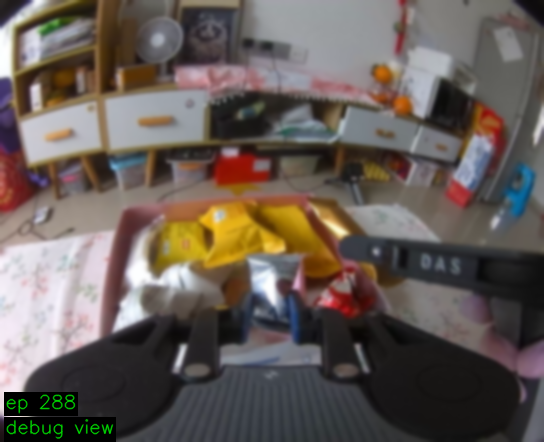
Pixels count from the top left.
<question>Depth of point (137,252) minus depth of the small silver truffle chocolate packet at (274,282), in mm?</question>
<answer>89 millimetres</answer>
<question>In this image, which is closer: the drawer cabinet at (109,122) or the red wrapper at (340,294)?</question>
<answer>the red wrapper</answer>
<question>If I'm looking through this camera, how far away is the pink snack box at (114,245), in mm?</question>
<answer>225 millimetres</answer>
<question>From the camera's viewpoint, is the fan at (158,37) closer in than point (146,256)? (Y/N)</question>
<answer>N</answer>
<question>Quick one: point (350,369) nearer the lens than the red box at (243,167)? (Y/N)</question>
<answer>Y</answer>
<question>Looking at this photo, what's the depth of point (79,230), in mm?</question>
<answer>713 millimetres</answer>
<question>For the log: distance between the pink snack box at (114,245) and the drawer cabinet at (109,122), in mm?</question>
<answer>739 millimetres</answer>
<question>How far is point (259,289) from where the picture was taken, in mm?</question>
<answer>140 millimetres</answer>
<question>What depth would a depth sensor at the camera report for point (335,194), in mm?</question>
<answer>1082 millimetres</answer>
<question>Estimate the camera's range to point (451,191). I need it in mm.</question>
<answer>1332 millimetres</answer>
